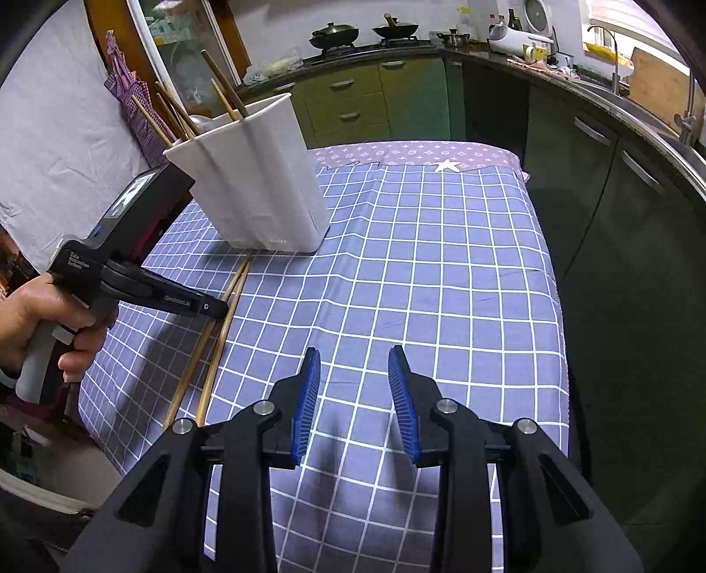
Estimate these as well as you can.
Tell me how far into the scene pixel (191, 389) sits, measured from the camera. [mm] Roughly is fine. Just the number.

218

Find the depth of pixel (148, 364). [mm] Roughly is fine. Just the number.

248

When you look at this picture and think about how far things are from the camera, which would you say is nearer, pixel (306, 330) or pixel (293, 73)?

pixel (306, 330)

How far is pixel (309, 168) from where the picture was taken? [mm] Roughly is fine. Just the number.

238

